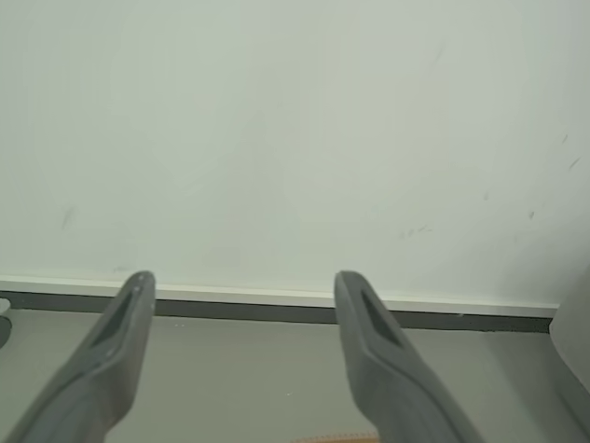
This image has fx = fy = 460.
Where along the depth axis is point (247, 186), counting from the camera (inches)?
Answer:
27.5 inches
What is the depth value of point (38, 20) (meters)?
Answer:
0.563 meters
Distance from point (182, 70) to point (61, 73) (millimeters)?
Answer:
160 millimeters
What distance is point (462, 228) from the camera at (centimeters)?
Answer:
78.1 centimeters
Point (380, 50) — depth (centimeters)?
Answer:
64.0 centimeters
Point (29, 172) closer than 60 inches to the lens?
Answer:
Yes
